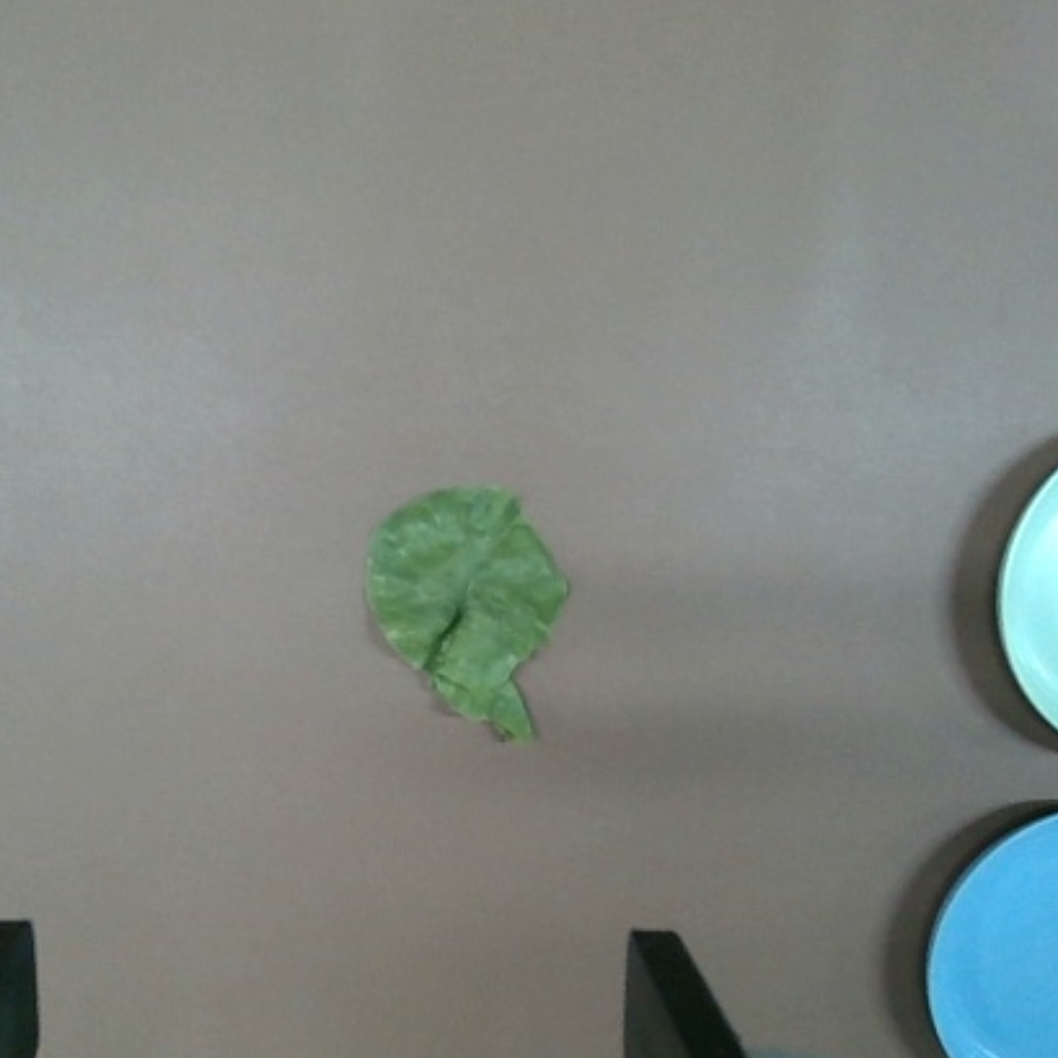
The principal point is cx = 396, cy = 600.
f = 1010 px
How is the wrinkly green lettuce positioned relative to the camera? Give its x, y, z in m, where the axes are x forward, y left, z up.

(0.568, -0.038, 0.007)

